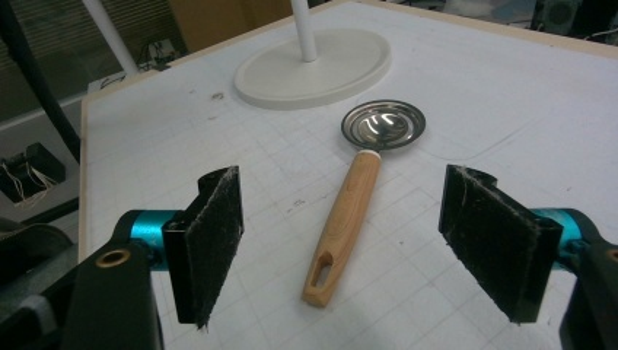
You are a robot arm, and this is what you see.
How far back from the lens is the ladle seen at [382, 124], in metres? 0.278 m
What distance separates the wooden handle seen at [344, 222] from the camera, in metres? 0.201 m
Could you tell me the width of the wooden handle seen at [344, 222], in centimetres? 2.0 cm
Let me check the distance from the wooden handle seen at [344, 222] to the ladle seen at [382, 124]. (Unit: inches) 4.5 in
